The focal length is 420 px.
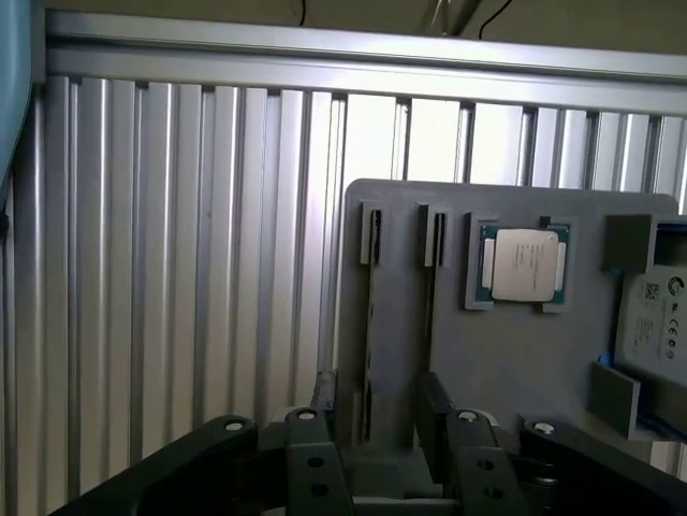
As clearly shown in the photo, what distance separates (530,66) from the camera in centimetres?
25.7

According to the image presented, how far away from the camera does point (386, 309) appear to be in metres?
0.260

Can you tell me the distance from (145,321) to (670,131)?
0.351 meters

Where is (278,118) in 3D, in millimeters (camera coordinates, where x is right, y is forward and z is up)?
(-39, 258, 88)

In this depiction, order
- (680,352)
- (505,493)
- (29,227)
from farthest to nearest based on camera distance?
(29,227) > (680,352) > (505,493)

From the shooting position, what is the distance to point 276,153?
25.8 cm

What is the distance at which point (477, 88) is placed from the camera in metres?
0.258

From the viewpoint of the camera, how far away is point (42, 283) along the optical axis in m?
0.258

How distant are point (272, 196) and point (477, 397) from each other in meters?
0.179

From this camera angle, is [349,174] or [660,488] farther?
[349,174]

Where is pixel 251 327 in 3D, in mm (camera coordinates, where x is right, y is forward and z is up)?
(-57, 264, -40)

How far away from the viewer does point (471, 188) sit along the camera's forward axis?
0.257m

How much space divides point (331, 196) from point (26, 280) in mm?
195

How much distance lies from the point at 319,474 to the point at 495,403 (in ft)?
0.718

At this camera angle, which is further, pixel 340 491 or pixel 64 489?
pixel 64 489

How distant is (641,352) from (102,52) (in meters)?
0.362

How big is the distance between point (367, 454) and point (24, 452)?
0.713ft

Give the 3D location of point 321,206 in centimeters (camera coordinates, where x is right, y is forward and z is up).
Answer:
(-1.3, 26.0, 3.4)

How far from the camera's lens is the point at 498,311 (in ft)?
0.860

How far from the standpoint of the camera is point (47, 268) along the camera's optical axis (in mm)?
258

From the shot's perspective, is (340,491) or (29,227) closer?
(340,491)

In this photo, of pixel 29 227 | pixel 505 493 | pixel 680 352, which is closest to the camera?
pixel 505 493

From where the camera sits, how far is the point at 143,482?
78 mm
